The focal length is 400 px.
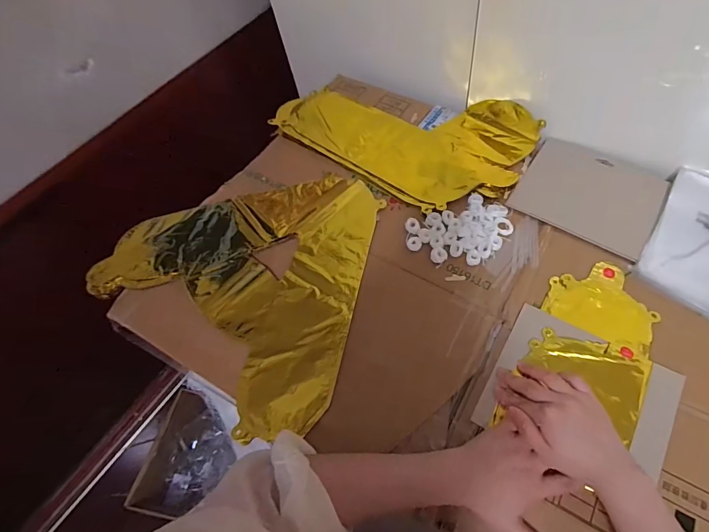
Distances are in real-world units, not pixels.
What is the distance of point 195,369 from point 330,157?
406 mm

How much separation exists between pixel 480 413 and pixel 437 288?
0.541 ft

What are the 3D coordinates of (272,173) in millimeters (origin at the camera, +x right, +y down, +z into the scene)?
(-133, -154, 681)

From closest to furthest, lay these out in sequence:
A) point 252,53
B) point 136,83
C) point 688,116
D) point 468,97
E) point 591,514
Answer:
point 591,514
point 688,116
point 468,97
point 136,83
point 252,53

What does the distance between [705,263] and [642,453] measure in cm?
27.9

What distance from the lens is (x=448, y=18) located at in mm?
599

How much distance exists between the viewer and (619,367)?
433 mm

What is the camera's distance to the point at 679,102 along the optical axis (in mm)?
524

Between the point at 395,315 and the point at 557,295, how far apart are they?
0.214 meters

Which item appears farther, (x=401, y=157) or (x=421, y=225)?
(x=401, y=157)

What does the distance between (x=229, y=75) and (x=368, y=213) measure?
2.330ft

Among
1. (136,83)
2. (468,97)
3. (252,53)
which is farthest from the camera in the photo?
(252,53)

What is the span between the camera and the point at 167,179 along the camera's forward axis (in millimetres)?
980

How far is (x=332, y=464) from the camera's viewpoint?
1.293 ft

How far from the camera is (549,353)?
1.507ft

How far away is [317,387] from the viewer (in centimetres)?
48.3

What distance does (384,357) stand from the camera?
492mm

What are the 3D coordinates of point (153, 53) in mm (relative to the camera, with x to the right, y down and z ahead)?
(-430, -461, 915)

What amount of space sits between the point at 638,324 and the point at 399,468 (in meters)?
0.340

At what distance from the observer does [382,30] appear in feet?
2.340

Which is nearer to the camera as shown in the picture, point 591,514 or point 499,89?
point 591,514

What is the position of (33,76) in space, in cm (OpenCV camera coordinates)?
(-50.9, -30.4, 69.7)

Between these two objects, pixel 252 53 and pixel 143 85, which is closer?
pixel 143 85
